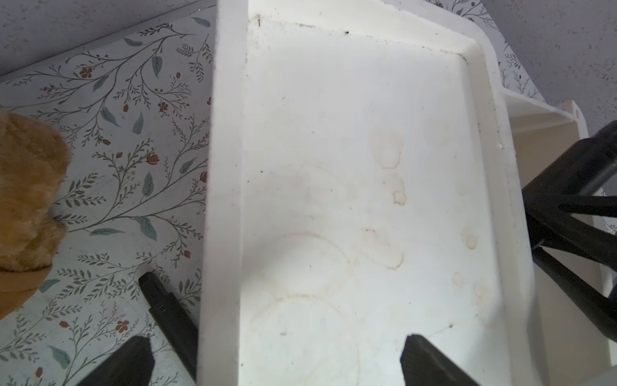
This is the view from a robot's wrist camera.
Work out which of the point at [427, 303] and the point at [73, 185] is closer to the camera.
The point at [427, 303]
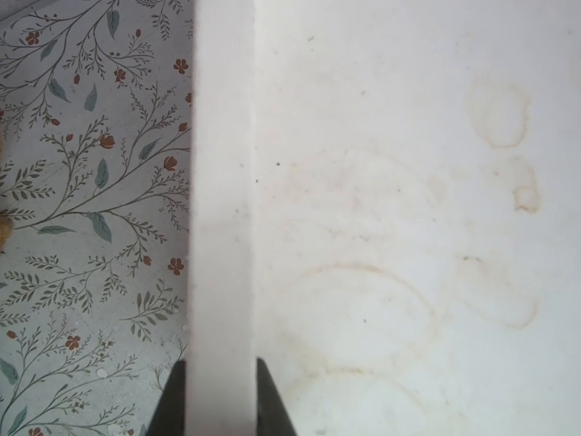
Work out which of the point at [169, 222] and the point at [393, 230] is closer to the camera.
The point at [393, 230]
